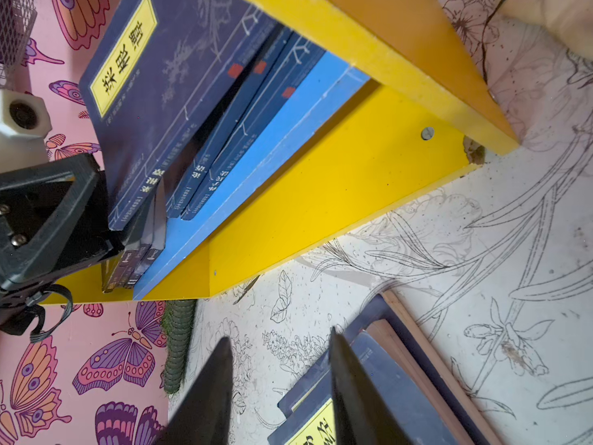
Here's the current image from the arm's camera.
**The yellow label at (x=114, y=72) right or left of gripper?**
left

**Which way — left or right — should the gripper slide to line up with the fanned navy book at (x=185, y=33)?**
left

